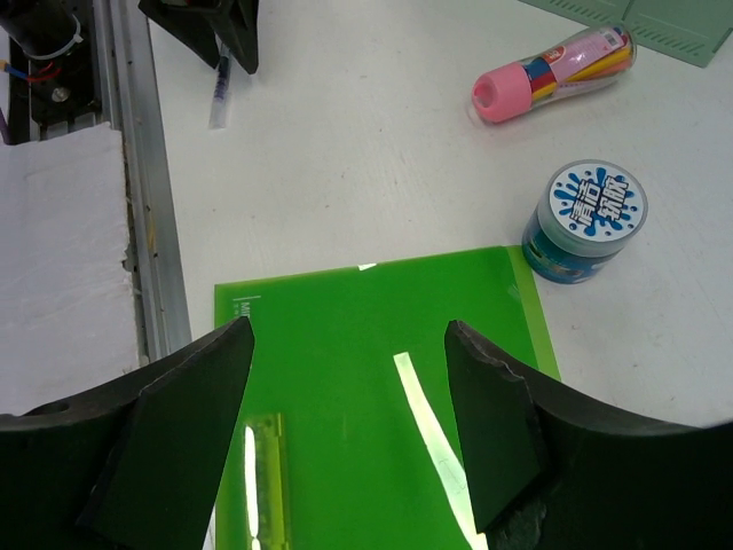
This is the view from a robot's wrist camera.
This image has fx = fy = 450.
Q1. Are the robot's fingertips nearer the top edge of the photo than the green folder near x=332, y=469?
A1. yes

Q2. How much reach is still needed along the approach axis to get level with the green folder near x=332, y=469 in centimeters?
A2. 1.3

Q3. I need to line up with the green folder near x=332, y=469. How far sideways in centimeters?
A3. left: 1.7

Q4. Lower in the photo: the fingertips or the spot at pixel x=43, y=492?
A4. the spot at pixel x=43, y=492

